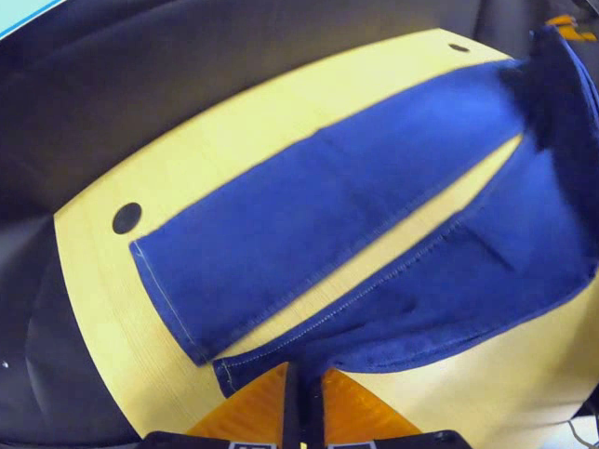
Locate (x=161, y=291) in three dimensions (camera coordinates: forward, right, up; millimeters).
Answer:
(293, -151, -82)

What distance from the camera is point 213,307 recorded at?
0.282 m

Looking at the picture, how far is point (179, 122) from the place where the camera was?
41.2 centimetres

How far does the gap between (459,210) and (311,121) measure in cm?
24.0

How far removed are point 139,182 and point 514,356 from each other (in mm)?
509

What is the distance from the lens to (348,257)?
29.8 cm

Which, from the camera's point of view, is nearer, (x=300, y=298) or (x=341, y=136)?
(x=300, y=298)

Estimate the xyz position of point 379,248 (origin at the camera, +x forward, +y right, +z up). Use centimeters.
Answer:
(29.9, 8.2, -2.8)

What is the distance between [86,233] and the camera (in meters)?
0.329

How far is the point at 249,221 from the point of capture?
0.330 metres

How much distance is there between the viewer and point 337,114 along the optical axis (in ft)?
1.318

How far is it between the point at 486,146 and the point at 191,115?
0.445 m

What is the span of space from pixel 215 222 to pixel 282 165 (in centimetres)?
11.4

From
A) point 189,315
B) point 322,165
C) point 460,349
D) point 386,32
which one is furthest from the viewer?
point 386,32

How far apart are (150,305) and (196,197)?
0.513 ft

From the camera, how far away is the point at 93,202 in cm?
35.6

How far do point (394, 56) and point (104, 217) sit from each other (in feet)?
1.982

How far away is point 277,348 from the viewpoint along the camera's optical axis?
0.255 meters

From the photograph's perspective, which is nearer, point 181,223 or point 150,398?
point 150,398

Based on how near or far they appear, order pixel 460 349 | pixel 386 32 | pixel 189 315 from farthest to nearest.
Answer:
pixel 386 32 → pixel 189 315 → pixel 460 349

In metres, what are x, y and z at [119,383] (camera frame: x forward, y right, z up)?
(0.240, -0.201, -0.197)

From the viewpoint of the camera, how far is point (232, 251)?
1.027ft

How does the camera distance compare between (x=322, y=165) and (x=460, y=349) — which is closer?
(x=460, y=349)
